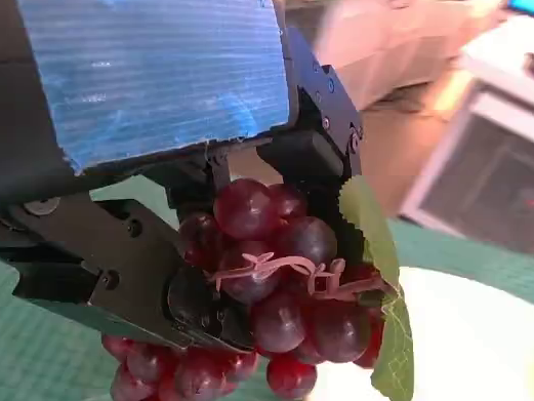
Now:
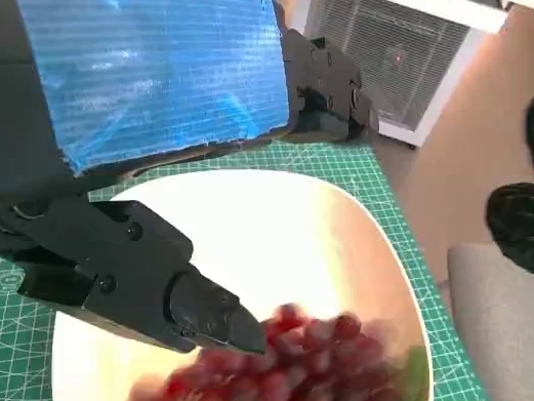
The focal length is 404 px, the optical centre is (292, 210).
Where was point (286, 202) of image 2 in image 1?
[481, 320]
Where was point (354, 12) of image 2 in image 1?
[499, 152]
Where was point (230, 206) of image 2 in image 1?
[425, 307]
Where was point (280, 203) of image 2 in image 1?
[474, 319]
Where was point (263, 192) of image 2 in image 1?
[462, 303]
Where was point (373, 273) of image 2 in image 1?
out of view
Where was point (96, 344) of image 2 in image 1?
out of view
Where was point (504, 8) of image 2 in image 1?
out of view
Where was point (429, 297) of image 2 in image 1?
out of view
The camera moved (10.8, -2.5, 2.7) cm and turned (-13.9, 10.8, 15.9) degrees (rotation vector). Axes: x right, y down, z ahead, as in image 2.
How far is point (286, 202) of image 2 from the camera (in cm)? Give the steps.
Match in image 1: (481, 320)
Lens distortion: small
Corrected for the turn = (481, 320) rotated by (13.9, -10.8, -15.9) degrees = (400, 176)
Disparity in x = 400 − 286 = 114 px
Pixels from centre = 400 − 292 = 108 px
Depth = (focal length × move right − pixels from centre × move ahead) / disparity = (404 × 10.8 − 108 × 2.7) / 114 = (4363.2 − 291.6) / 114 = 4071.6 / 114 = 35.7 cm
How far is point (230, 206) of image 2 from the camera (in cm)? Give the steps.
Match in image 1: (425, 307)
Lens distortion: small
Corrected for the turn = (425, 307) rotated by (13.9, -10.8, -15.9) degrees = (350, 179)
Disparity in x = 350 − 230 = 120 px
Pixels from centre = 350 − 292 = 58 px
Depth = (focal length × move right − pixels from centre × move ahead) / disparity = (404 × 10.8 − 58 × 2.7) / 120 = (4363.2 − 156.6) / 120 = 4206.6 / 120 = 35.1 cm
